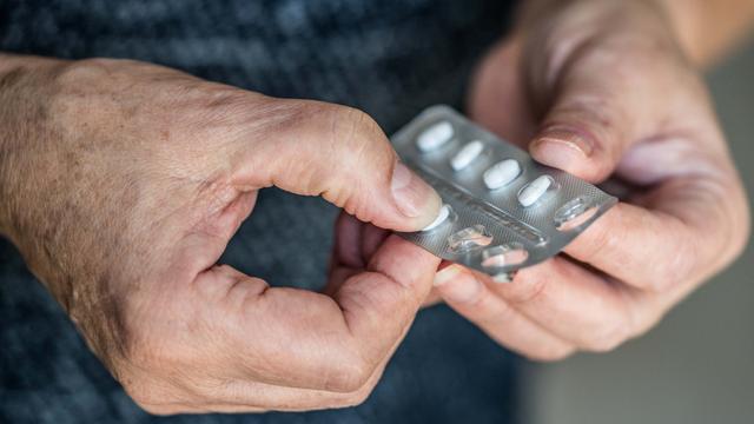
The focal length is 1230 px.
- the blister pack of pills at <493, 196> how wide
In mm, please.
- 40 mm
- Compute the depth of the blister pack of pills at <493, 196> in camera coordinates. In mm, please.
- 384 mm
